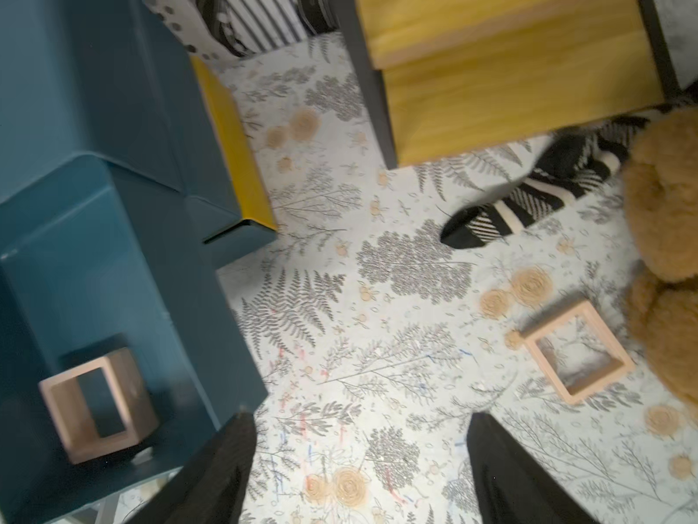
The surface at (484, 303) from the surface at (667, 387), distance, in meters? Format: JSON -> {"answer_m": 0.158}
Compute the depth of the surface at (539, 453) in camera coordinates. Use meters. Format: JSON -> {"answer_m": 0.291}
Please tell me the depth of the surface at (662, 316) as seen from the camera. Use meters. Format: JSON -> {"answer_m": 0.236}
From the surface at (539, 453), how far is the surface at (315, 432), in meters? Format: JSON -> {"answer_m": 0.242}
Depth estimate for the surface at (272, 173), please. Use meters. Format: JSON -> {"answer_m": 0.394}
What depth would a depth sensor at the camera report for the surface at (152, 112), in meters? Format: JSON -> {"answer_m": 0.230}
